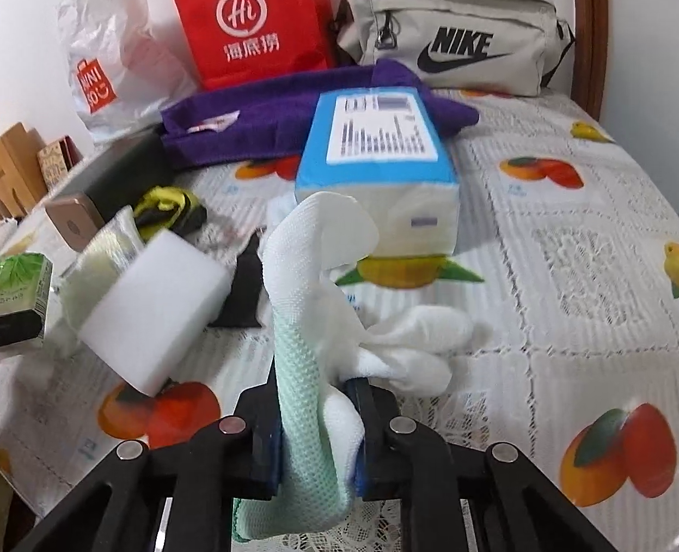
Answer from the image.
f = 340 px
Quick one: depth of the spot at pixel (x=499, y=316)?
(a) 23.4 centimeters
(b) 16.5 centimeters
b
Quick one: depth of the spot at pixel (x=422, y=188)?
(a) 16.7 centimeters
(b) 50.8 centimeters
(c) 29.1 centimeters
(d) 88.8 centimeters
a
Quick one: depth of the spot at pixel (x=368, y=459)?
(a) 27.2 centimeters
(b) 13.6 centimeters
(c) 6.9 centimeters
c
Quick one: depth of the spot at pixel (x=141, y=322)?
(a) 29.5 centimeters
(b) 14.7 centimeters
b
